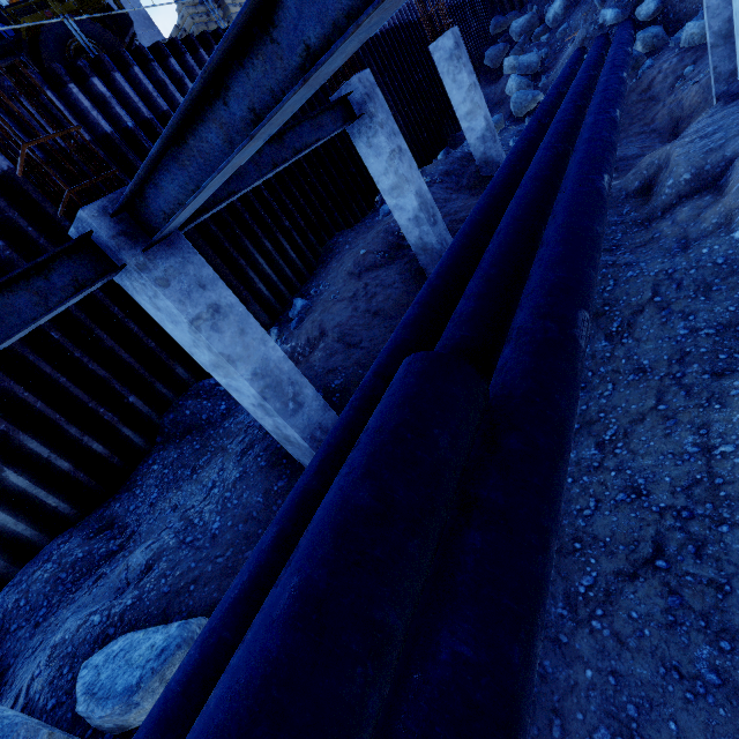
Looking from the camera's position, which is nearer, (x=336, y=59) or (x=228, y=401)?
(x=336, y=59)

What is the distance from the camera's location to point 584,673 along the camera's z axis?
108 inches

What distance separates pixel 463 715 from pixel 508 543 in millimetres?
781

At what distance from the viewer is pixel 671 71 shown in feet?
36.5

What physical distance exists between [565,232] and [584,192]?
1107 millimetres

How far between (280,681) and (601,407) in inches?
193

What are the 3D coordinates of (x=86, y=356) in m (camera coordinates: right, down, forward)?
(-5.13, -0.24, 6.69)

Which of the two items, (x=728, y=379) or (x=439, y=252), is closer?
(x=728, y=379)

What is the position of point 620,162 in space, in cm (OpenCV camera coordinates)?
(660, -544, 970)

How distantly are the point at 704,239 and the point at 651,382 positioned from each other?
268 cm

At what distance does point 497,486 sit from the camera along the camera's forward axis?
89.0 inches

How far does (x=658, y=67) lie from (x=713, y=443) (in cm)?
1425

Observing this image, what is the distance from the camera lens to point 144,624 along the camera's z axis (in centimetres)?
434

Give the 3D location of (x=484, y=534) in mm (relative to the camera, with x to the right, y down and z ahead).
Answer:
(648, 928, 2084)

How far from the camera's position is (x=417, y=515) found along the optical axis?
186 centimetres

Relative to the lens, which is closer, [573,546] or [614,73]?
[573,546]

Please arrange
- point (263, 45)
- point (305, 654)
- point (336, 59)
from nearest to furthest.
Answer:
point (305, 654) < point (336, 59) < point (263, 45)

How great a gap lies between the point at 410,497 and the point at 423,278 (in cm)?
690

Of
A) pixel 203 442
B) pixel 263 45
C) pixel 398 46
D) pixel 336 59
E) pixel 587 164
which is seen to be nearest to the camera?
pixel 336 59

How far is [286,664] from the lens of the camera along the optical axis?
1.44m

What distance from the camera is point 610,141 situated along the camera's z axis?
599cm

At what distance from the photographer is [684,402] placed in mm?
4105

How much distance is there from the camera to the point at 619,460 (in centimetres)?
406
